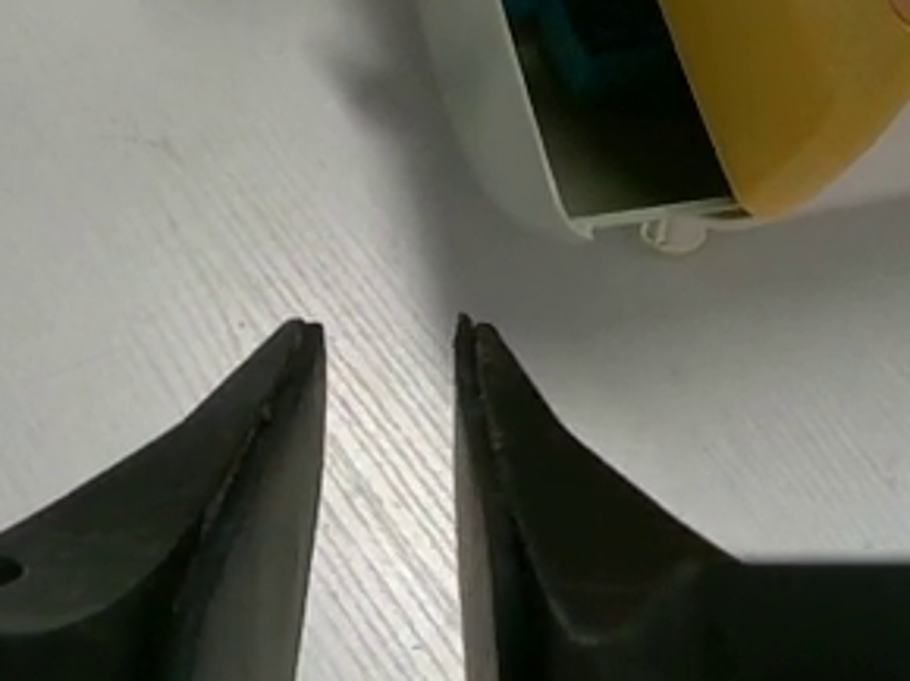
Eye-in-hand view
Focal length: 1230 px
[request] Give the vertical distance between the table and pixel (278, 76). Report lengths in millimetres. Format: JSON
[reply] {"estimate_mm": 0}
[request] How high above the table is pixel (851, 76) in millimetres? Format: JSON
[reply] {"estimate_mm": 155}
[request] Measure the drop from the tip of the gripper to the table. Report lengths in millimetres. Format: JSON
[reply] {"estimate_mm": 208}
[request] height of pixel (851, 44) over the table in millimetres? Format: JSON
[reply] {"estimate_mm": 160}
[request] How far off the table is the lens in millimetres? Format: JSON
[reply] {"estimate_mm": 350}
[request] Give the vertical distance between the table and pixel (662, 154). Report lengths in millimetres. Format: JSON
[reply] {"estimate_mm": 56}
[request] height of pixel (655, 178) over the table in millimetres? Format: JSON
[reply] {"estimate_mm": 62}
